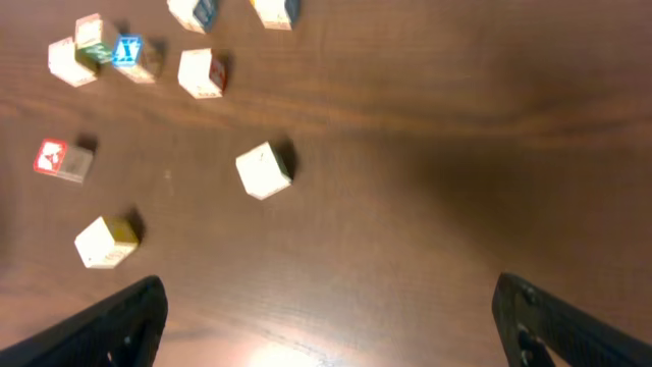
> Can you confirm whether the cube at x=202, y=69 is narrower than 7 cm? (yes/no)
yes
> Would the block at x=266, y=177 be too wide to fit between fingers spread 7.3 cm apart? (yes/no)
no
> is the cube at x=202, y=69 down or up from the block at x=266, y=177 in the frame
up
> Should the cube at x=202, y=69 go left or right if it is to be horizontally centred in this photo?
right
